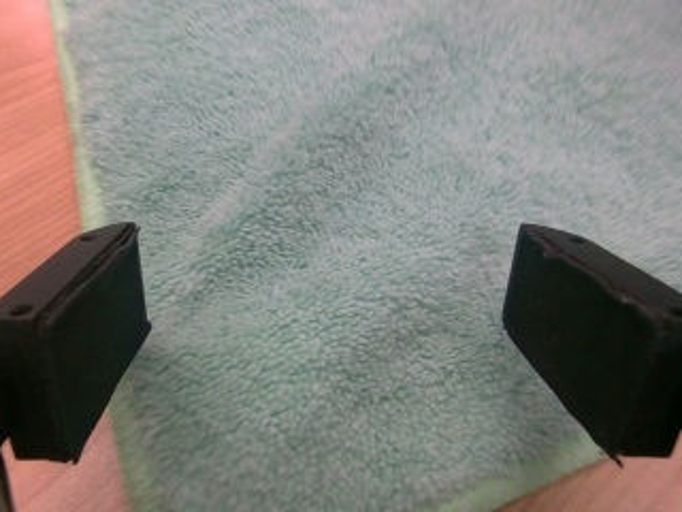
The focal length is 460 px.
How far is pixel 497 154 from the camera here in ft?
0.466

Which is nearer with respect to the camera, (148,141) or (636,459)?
(636,459)

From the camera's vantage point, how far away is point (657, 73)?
161 millimetres

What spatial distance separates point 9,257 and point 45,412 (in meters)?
0.076

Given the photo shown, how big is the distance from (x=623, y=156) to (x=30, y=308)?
0.156 m

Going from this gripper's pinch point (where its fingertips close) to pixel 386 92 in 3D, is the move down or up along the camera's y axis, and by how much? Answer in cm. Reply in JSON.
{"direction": "up", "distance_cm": 5.5}

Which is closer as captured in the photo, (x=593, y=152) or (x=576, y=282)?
(x=576, y=282)

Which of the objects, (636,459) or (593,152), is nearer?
(636,459)

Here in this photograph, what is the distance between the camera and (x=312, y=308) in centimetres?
11.8

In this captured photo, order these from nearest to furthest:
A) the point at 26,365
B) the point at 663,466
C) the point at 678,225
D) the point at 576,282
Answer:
the point at 26,365 → the point at 576,282 → the point at 663,466 → the point at 678,225

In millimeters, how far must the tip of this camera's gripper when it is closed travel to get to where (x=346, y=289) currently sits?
11

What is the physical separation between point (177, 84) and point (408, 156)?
0.079 metres

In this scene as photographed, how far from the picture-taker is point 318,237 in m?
0.126

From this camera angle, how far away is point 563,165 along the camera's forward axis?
0.466ft

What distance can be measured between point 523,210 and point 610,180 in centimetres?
2.9

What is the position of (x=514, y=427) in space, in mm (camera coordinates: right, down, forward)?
(39, 39, 108)

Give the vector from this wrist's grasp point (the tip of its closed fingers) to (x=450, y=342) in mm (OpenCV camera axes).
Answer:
(28, 19, 4)

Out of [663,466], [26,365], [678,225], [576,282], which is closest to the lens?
[26,365]

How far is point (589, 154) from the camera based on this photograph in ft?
0.473

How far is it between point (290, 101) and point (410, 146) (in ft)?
0.134

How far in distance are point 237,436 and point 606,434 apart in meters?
0.071

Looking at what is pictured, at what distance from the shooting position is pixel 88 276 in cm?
7.4

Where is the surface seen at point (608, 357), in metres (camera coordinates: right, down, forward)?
(0.041, 0.016, 0.076)

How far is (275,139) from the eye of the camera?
0.461ft

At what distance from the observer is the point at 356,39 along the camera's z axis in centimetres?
16.2

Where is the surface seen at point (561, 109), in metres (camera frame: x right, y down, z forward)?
(0.068, -0.046, 0.151)

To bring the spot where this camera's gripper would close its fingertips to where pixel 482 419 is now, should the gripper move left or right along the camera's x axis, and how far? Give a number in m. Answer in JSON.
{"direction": "right", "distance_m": 0.033}
